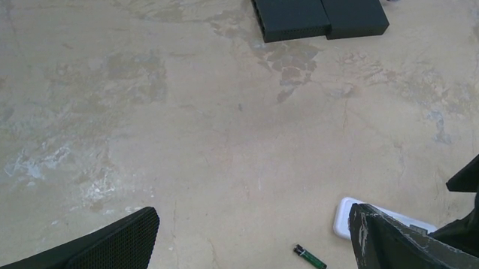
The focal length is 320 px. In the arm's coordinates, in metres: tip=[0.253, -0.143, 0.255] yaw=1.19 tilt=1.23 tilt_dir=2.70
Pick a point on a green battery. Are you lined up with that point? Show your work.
Green battery: pixel (299, 250)
Where the gripper would land if lowered straight down: (232, 256)
Offset right in the image ≈ 0.077 m
Offset up in the image ≈ 0.007 m
Image right, in the arm's axes = (cos(yaw), sin(yaw)) = (cos(1.19), sin(1.19)) = (0.372, 0.928)
Image up, in the arm's axes = (-sin(yaw), cos(yaw)) = (-0.928, 0.372)
Move = offset right × image right + offset up × image up = 0.077 × (0.372, 0.928) + 0.007 × (-0.928, 0.372) = (0.022, 0.074) m
Goal = tip + move = (0.253, -0.143) + (0.022, 0.074) = (0.275, -0.069) m
Length of the move = √(0.022² + 0.074²) = 0.077 m
Lined up (within 0.02 m)? 0.077 ≥ 0.02, so no
